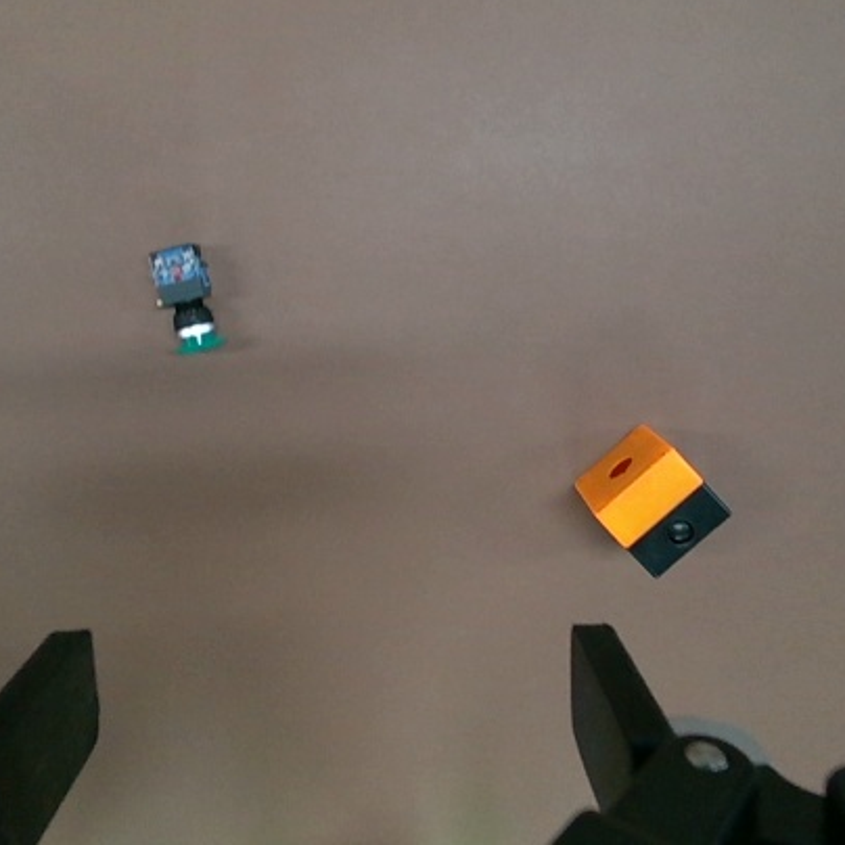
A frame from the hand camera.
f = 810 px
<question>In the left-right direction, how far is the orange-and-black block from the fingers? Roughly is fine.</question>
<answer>0.19 metres right</answer>
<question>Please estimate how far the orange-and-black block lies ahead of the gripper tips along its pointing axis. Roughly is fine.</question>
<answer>approx. 0.39 metres</answer>
